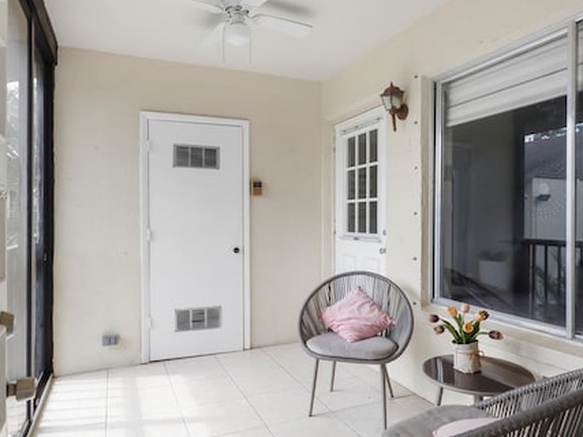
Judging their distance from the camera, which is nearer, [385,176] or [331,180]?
[385,176]

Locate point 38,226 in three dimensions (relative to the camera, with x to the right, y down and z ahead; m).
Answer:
(-1.83, 0.05, 2.80)

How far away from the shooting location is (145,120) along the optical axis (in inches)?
130

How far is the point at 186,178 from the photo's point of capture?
3.48 metres

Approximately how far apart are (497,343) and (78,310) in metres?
2.94

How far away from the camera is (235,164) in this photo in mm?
3647

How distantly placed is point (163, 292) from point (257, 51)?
7.16 ft

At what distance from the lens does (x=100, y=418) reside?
2.49 metres

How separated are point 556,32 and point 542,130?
48 cm

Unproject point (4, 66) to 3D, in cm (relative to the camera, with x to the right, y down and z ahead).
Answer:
(-60, -32, 79)

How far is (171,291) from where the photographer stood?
345 cm

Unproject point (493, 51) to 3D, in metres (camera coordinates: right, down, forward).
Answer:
(1.14, -0.95, 2.29)

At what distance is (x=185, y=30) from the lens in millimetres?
2798

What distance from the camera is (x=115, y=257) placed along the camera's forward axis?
128 inches

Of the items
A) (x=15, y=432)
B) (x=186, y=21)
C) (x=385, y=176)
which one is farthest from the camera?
(x=385, y=176)

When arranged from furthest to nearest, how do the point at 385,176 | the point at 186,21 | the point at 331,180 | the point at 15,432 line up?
1. the point at 331,180
2. the point at 385,176
3. the point at 186,21
4. the point at 15,432

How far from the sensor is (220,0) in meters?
2.39

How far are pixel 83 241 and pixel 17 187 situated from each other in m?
1.22

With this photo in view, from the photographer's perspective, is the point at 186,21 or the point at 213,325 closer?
the point at 186,21

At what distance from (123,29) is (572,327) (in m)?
3.23

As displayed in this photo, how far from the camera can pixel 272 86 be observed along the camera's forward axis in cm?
380

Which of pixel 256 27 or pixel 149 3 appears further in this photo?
pixel 256 27

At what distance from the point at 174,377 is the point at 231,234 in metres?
1.26
